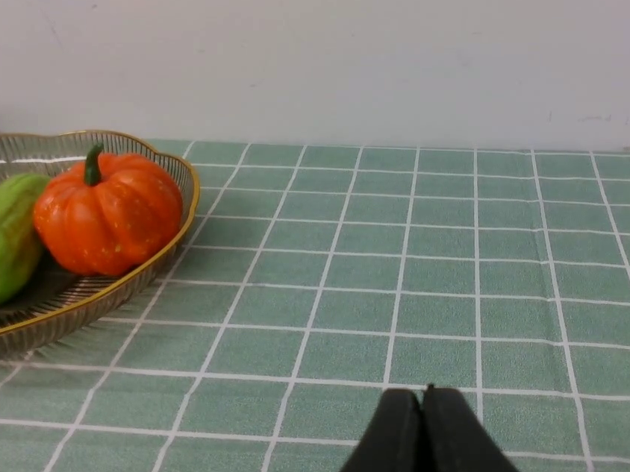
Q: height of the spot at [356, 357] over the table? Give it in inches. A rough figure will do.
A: 0in
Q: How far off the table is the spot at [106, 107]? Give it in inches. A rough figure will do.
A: 1in
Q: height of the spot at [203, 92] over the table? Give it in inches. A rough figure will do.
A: 2in
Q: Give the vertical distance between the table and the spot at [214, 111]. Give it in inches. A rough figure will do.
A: 1in
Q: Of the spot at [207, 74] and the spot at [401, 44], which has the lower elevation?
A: the spot at [207, 74]
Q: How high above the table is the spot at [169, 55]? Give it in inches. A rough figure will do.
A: 3in
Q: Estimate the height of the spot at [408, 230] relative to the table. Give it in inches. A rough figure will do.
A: 0in
